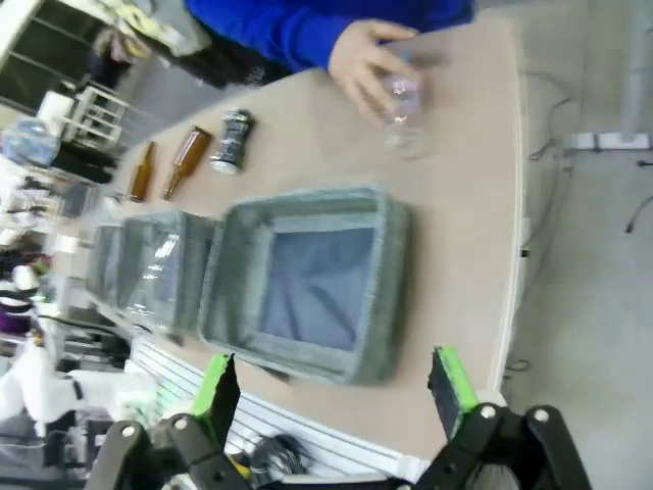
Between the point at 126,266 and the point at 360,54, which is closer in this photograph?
the point at 360,54

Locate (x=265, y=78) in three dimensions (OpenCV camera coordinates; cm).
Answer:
(-26.3, -75.3, 145.5)

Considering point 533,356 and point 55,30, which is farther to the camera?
point 55,30

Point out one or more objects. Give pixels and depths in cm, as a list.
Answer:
- dark can [233, 141]: 69.2 cm

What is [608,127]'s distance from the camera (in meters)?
0.979

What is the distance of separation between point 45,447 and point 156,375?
6.713 ft

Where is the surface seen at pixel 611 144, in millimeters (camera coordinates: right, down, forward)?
(986, -374, 964)

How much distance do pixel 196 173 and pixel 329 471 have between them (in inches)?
27.94

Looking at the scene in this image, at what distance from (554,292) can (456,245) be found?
85.5 centimetres

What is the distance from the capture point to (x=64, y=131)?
3.832 metres

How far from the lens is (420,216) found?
17.64 inches

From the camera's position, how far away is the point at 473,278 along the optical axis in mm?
388

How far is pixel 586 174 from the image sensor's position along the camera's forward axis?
3.341ft

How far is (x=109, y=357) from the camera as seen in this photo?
249.1 cm

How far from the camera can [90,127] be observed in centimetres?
402.4

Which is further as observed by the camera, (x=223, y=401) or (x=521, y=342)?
(x=521, y=342)

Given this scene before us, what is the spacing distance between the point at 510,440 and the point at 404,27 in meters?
0.641

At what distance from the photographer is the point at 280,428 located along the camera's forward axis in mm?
678
